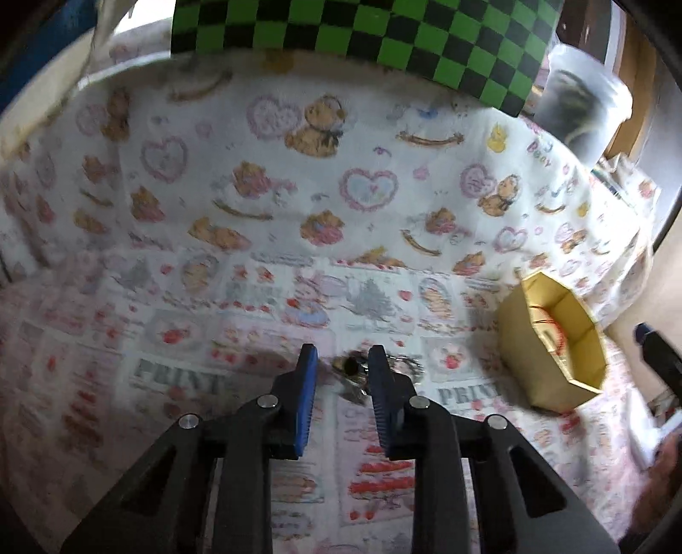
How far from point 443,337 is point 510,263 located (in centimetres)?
11.2

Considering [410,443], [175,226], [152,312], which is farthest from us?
[175,226]

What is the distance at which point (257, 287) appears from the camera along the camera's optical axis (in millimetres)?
162

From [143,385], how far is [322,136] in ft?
0.541

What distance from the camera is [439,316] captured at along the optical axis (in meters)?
0.181

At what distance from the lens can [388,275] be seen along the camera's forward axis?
195 mm

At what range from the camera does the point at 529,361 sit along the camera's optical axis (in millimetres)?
142

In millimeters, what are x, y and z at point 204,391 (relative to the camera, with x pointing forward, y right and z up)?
(111, -67, -53)

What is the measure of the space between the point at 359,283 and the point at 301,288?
4.1 cm

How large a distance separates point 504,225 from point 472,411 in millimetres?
140

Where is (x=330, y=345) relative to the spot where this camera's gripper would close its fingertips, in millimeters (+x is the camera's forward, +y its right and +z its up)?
(18, -5, 0)

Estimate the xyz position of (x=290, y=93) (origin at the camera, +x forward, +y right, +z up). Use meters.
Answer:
(0.104, -0.025, 0.096)

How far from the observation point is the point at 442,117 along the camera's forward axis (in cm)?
11.5

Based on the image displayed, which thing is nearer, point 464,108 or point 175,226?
point 464,108

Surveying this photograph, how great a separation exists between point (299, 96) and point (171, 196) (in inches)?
4.13

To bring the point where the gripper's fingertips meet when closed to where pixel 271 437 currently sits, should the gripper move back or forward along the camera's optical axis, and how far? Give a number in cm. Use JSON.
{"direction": "back", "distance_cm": 6.6}

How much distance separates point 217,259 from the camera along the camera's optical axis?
6.73 inches

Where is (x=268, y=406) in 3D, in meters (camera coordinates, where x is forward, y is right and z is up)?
(0.072, -0.022, -0.037)

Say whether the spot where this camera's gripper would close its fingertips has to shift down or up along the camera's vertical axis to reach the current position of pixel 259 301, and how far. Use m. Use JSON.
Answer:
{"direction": "up", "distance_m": 0.025}

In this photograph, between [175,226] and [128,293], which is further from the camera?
[175,226]

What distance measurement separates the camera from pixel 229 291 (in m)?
0.155

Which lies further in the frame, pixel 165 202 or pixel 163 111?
pixel 165 202

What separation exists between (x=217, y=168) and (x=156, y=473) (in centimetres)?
15.1

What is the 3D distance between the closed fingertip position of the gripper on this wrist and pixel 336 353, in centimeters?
1.6

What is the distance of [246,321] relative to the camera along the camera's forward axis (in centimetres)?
14.4

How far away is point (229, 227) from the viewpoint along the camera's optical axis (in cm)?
16.7

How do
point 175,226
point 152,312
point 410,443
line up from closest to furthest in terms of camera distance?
point 410,443 → point 152,312 → point 175,226
